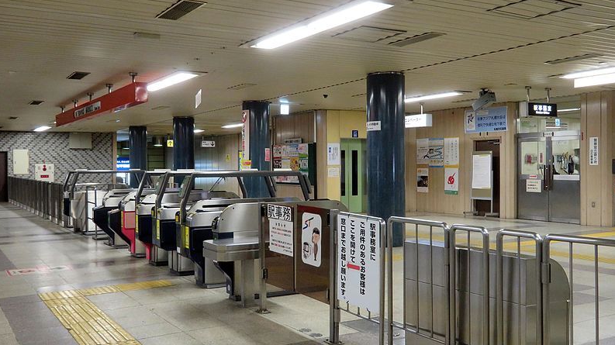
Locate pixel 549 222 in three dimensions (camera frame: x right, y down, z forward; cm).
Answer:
(558, 114, 1331)

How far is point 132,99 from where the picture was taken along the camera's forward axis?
29.0 ft

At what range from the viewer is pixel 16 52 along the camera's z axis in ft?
25.0

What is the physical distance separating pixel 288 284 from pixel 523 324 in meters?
2.42

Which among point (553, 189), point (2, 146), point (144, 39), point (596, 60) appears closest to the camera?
point (144, 39)

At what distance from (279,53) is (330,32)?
1320 millimetres

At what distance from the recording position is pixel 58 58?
26.5ft

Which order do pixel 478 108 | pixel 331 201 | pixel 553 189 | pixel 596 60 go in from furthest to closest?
pixel 553 189, pixel 478 108, pixel 596 60, pixel 331 201

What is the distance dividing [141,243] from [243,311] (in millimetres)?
3931

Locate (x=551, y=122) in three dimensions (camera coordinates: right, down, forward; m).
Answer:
(5.45, -1.12, 12.87)

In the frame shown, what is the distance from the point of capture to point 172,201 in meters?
8.76

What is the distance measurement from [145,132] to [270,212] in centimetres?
1739

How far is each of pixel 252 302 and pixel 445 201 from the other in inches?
422

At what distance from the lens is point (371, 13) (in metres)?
5.68

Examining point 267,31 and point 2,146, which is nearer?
point 267,31

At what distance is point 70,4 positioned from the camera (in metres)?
5.38

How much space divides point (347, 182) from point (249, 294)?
10.3 metres

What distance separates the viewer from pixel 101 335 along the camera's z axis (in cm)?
494

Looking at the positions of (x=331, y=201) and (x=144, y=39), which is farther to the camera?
(x=144, y=39)

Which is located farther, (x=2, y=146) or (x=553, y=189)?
(x=2, y=146)

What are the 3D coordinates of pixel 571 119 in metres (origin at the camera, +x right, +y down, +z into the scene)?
(6.11, -1.22, 13.32)

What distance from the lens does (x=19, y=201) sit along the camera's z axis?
20679mm

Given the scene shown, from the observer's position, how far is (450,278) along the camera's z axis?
3671 millimetres
